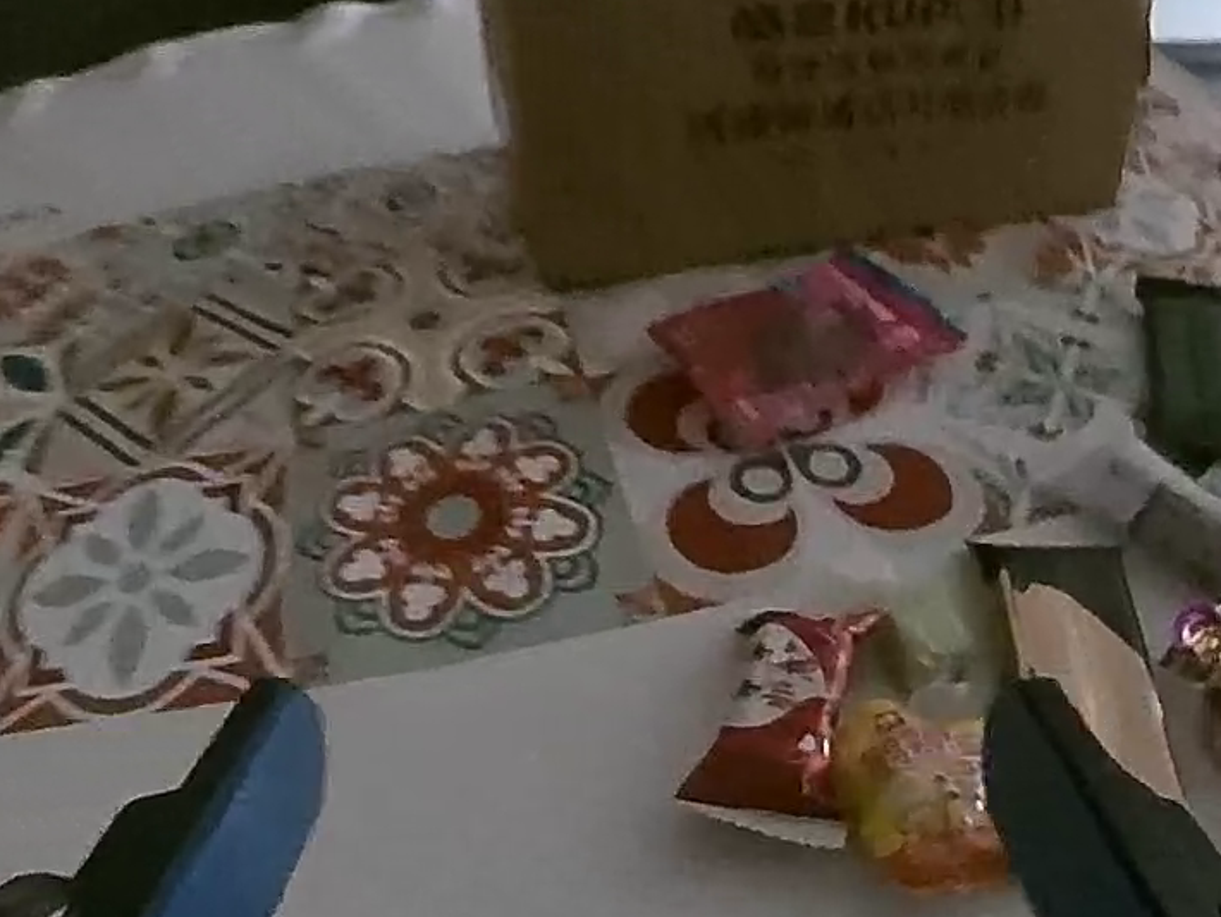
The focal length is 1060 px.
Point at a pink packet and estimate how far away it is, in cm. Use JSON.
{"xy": [803, 346], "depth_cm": 29.7}
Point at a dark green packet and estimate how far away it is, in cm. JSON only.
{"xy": [1218, 365], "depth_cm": 28.7}
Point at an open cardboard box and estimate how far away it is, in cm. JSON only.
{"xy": [812, 19], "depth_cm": 30.9}
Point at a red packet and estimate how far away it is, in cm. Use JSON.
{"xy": [774, 709], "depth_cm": 19.8}
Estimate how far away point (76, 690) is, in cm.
23.0
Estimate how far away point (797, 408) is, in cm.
29.0
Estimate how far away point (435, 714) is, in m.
0.224
